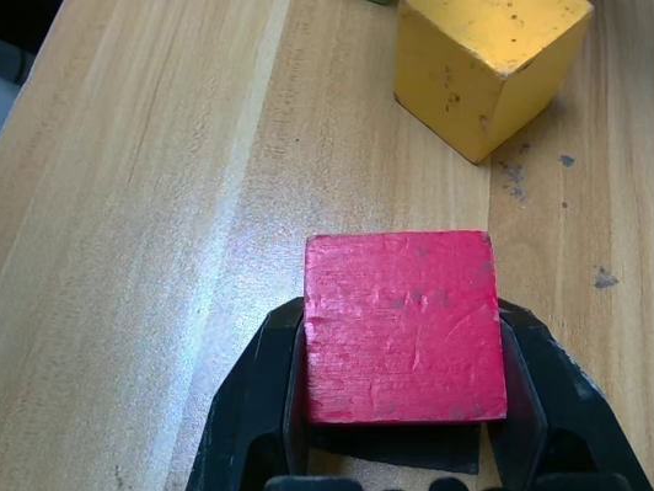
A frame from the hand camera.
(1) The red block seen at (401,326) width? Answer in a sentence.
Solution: To grasp the red block seen at (401,326), the gripper must open about 43 mm.
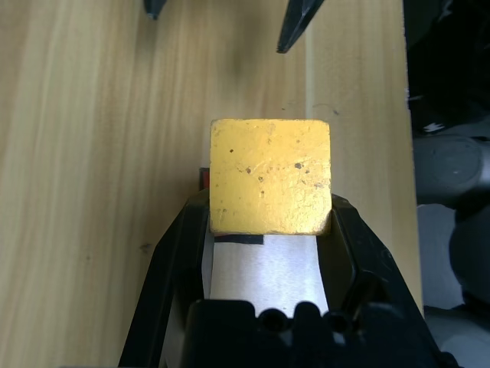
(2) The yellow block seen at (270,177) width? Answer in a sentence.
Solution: To grasp the yellow block seen at (270,177), the gripper must open about 42 mm.
